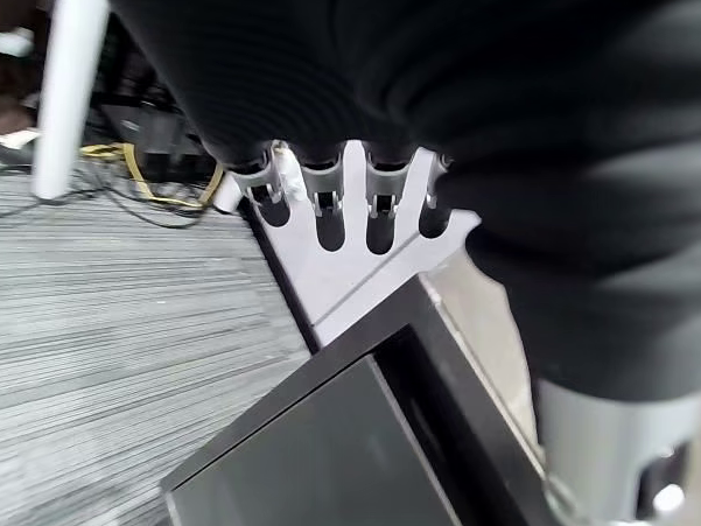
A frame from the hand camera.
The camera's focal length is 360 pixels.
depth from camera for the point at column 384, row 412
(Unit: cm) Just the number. 19.2
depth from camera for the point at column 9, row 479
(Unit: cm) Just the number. 44.0
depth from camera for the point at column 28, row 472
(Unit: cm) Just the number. 45.4
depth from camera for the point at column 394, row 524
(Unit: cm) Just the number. 18.9
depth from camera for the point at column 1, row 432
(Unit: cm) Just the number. 46.3
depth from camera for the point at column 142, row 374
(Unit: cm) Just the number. 60.8
